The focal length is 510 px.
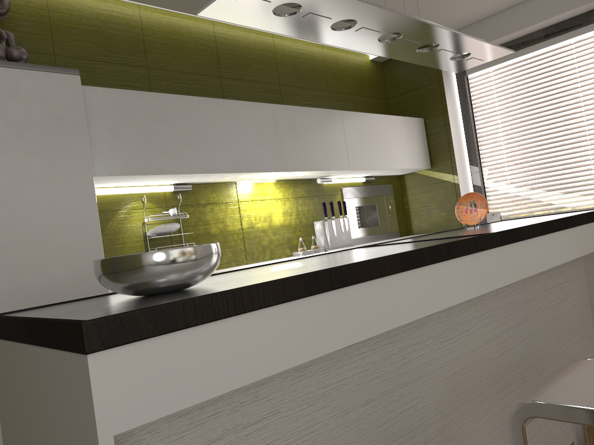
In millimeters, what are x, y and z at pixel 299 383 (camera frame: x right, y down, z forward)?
(6, 440, 1405)

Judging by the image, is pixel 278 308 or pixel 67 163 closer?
pixel 278 308

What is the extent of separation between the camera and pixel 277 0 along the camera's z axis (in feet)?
5.45

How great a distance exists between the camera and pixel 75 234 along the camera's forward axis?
217 centimetres

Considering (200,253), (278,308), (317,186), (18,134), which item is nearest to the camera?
(278,308)

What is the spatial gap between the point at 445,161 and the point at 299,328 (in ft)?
11.3

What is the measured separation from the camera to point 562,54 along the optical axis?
13.0 meters

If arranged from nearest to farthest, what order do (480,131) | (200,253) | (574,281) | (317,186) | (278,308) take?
(278,308) → (200,253) → (574,281) → (317,186) → (480,131)

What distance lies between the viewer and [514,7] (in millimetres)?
3770

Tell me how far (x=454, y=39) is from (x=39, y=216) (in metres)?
1.92

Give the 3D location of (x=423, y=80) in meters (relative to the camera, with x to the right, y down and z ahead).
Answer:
(1.07, -1.20, 4.36)

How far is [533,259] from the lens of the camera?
2.04 metres

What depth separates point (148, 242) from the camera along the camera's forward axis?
289 centimetres

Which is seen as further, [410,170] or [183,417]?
[410,170]

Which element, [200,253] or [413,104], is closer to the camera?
[200,253]

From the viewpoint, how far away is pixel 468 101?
4.26 meters

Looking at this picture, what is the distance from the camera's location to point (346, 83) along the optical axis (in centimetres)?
425

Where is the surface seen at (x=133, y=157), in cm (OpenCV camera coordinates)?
(-80, -32, 253)

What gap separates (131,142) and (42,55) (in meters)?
0.67

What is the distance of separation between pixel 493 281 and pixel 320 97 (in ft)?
8.41

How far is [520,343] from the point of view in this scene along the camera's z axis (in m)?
2.32

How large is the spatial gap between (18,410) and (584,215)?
2447mm

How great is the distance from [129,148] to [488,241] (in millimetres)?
1713
